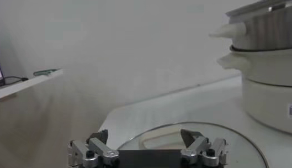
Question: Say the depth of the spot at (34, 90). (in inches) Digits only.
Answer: 29.5

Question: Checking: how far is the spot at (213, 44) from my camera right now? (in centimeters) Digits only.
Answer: 64.5

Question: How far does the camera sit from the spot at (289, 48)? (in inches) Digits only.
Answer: 10.3

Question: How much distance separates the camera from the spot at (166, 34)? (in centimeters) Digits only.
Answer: 64.9

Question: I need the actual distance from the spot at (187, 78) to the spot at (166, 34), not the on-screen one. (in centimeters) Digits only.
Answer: 18.0

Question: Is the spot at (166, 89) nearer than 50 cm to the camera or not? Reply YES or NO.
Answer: NO

